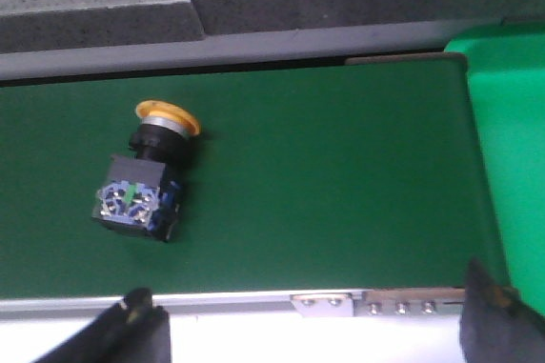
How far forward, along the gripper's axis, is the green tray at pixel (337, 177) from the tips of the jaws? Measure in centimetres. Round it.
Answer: 17
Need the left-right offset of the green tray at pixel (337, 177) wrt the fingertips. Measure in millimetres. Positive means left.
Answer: -17
